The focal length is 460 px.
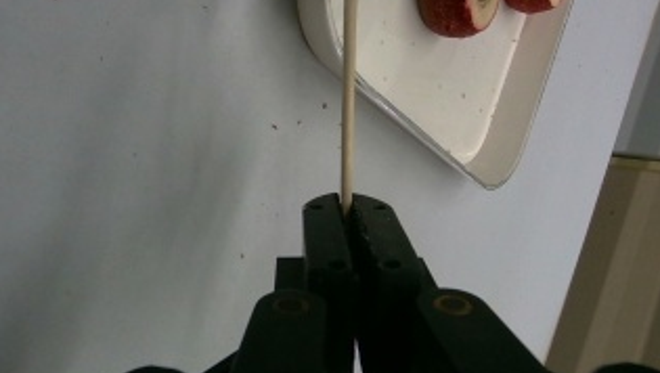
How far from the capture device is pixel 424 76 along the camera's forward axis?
0.584 feet

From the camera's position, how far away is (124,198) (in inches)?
4.09

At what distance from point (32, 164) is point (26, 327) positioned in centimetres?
3.5

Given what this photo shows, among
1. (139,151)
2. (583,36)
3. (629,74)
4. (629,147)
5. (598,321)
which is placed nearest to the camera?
(139,151)

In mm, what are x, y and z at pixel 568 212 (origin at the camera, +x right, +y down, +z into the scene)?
(182, 20, 357)

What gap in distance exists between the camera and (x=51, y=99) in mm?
90

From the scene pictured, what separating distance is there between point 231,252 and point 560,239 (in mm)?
303

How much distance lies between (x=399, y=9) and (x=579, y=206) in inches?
11.19

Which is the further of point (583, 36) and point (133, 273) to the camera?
point (583, 36)

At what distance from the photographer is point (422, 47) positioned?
0.174 metres

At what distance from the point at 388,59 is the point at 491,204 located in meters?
0.126

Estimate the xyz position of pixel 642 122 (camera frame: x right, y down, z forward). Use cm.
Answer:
(87.6, -17.9, 133.1)

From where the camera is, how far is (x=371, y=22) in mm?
151

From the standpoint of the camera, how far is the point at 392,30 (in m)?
0.160

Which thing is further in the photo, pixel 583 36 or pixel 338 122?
pixel 583 36

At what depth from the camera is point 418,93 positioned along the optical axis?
17.7 centimetres

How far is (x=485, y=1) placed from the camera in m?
0.167
